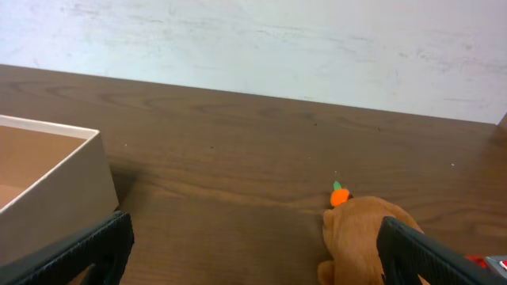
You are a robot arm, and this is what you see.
Relative to the end effector, the plush @ x=352, y=221 falls on the right.
The plush @ x=352, y=221 lies ahead of the gripper tips, along the gripper axis, by 10.2cm.
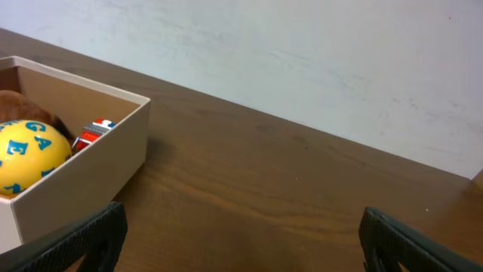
Relative to the end effector, the yellow ball @ x=35, y=150 falls on the left.
The yellow ball @ x=35, y=150 lies ahead of the gripper tips, along the gripper axis, by 9.7cm.
